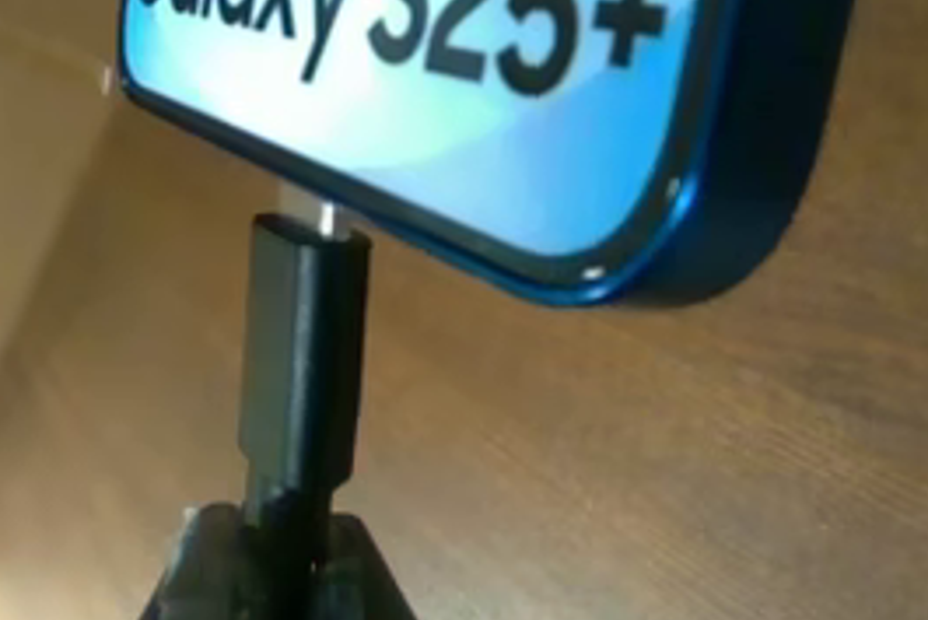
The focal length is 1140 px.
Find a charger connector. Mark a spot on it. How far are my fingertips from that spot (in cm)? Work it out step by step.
Where the fingertips would meet: at (299, 564), depth ≈ 9.5 cm
Charger connector: at (302, 362), depth ≈ 8.9 cm
Ahead = object depth − fingertip depth = 8.9 − 9.5 = -0.6 cm
Right of the fingertips ≈ 0.0 cm
Down from the fingertips ≈ -1.8 cm
Straight-line distance = √(ahead² + right² + down²) = √((-0.6)² + 0.0² + (-1.8)²) = 1.9 cm
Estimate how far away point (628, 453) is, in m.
0.348
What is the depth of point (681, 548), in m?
0.320
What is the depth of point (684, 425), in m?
0.335
